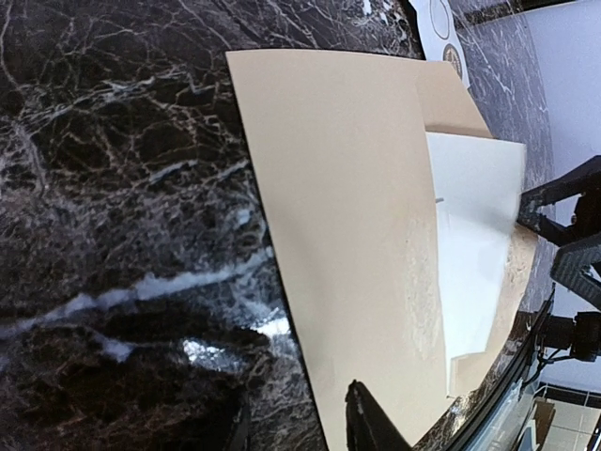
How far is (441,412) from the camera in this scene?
18.8 centimetres

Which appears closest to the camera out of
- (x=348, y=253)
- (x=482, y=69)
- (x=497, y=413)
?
(x=348, y=253)

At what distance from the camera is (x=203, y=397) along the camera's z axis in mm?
87

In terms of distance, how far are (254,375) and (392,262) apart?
75 mm

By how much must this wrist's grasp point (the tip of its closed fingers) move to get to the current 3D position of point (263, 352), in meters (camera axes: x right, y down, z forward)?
(-0.012, -0.013, 0.007)

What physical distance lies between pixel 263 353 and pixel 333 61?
110 mm

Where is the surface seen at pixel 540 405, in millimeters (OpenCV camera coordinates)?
(725, 521, 645)

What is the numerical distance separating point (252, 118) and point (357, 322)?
86mm

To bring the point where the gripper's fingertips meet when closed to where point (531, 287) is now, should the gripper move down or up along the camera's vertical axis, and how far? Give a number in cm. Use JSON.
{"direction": "down", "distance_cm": 3.1}

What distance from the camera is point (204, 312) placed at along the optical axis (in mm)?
87

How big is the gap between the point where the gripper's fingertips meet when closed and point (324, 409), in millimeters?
32

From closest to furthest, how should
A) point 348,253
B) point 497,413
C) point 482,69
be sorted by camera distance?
point 348,253 < point 482,69 < point 497,413

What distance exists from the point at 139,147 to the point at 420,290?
0.453 ft

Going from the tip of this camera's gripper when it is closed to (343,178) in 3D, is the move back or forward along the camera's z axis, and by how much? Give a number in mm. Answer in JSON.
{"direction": "forward", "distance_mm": 25}

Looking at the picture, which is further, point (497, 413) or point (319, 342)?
point (497, 413)

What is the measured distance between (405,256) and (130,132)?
0.120 m

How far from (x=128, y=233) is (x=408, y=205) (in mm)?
116

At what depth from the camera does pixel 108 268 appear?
71mm

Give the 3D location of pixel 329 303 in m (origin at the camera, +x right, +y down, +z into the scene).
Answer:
(0.013, 0.028, 0.114)

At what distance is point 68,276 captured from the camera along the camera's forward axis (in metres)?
0.064

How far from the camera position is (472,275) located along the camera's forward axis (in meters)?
0.168

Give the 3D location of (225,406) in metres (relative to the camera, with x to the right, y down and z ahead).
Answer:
(-0.021, 0.057, 0.091)

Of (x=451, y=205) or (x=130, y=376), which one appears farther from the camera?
(x=451, y=205)

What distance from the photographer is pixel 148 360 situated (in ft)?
0.252

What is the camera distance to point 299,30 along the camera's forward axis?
105 millimetres

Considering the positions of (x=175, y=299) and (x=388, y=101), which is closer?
(x=175, y=299)

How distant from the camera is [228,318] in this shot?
0.092 m
